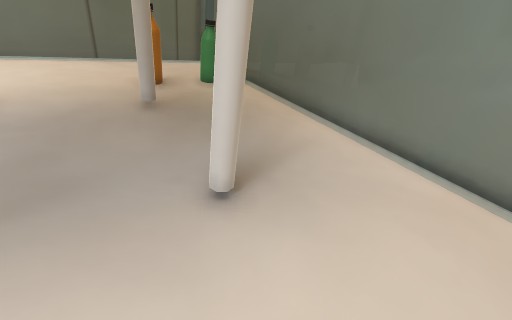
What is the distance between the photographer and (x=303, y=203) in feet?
1.015

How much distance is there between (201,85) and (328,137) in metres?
0.392

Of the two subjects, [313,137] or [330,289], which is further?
[313,137]

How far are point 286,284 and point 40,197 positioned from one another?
26.1 cm

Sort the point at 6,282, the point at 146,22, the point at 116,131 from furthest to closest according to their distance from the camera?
the point at 146,22
the point at 116,131
the point at 6,282

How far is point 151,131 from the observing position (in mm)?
422

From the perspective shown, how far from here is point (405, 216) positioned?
1.029ft

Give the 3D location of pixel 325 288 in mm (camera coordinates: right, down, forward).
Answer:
(59, 108, 214)

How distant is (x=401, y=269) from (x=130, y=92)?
1.961 ft

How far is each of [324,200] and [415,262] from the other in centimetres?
11.1

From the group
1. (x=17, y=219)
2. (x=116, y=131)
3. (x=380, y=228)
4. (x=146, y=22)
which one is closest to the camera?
(x=17, y=219)

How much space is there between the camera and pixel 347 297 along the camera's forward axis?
0.688 feet

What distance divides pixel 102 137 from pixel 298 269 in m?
0.339

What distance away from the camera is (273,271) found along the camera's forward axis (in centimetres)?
22.2

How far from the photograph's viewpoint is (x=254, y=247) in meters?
0.242

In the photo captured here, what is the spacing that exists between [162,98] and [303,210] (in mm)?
428

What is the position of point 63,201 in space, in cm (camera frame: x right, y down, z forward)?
(-19.8, 4.3, 26.1)

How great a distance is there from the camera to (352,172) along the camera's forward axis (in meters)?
0.391

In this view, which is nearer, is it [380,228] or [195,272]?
[195,272]

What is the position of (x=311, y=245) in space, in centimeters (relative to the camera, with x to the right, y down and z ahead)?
(5.5, 8.5, 25.3)

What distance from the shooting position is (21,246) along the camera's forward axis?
0.211m

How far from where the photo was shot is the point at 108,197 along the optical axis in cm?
27.4

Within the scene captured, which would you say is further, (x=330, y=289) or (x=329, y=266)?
(x=329, y=266)
